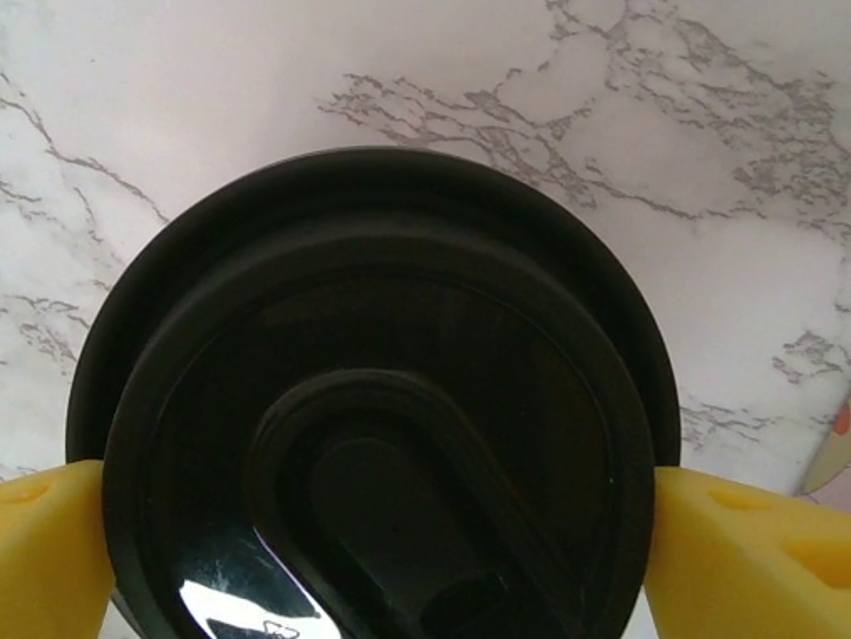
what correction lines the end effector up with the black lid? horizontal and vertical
0.1 centimeters to the left and 2.2 centimeters up, roughly.
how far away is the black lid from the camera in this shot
Looks like 8.1 centimeters.
